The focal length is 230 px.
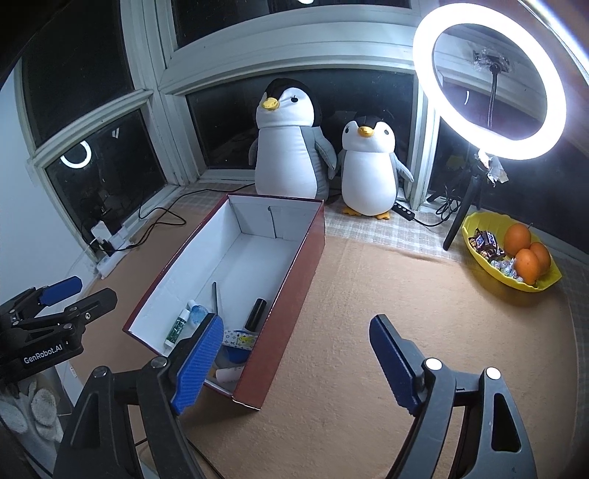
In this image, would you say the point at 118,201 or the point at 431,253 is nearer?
the point at 431,253

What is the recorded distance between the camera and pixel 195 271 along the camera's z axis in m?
0.366

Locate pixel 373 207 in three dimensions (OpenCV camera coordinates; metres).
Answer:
(0.161, -0.101, 0.446)

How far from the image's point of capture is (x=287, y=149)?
1.379ft

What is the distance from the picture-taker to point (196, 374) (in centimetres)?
7.7

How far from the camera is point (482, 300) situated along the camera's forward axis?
0.299m

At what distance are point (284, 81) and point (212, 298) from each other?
443 mm

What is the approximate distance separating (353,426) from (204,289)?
0.330 metres

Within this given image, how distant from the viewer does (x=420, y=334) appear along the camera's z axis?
28.7 centimetres

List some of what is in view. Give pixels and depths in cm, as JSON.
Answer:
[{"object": "plush penguins", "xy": [291, 147], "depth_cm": 41.9}]

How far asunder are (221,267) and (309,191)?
0.239 meters

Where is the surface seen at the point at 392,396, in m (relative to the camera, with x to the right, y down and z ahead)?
(0.126, 0.182, 0.235)

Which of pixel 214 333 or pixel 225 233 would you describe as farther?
pixel 225 233

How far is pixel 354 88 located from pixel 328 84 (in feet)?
0.193

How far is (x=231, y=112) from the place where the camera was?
53.5 centimetres

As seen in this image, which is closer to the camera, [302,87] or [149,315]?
[149,315]

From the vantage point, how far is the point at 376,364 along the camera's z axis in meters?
0.270

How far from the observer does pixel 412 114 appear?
1.199 feet
